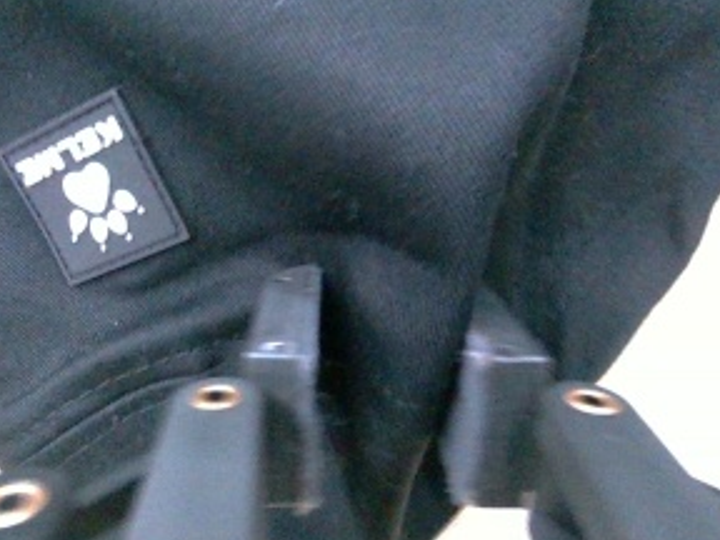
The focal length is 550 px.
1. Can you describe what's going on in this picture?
A close-up view shows dark fabric filling most of the frame, with folds, a stitched seam and a small patch on the left. The two dark fingers of a gripper reach in from the bottom, on either side of a fold in the cloth. A pale, bright surface shows at the lower right.
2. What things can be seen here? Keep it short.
Dark fabric, a logo patch, gripper fingers, a pale surface.
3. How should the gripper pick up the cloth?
Pinch a raised fold and lift gently.
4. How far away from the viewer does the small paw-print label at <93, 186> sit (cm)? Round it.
10 centimeters
